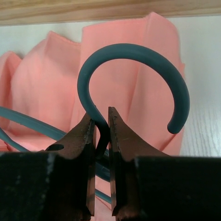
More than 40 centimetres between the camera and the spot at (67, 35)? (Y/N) N.
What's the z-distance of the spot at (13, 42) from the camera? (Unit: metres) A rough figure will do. 0.36 metres.
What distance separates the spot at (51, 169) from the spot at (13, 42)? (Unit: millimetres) 401 millimetres.
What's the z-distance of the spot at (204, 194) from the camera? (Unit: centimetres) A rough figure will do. 4 centimetres.
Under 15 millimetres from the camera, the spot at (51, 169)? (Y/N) N.
